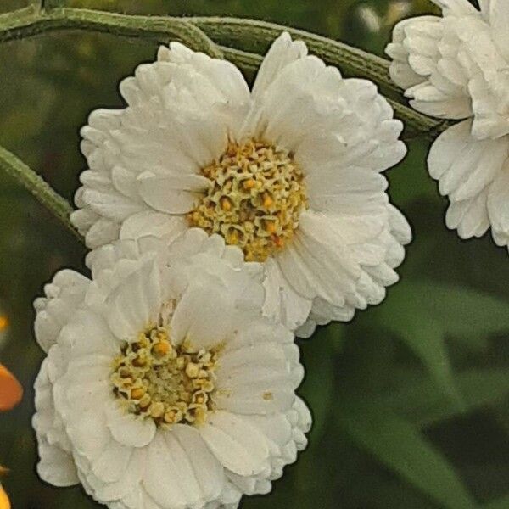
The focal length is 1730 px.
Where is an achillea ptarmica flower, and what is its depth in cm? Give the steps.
Location: (255, 173)
Edge pixels: (92, 114), (408, 232)
Apparent span = √((408 - 92)² + (232 - 114)²) = 337 px
Actual span ≈ 1.6 cm
Distance = focal length · actual span / apparent span = 1730 · 1.6 / 337 = 8.2 cm
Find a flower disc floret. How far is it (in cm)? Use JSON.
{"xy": [252, 198], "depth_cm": 8.0}
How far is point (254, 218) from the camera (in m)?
0.08
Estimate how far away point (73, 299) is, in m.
0.08
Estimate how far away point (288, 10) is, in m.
0.12
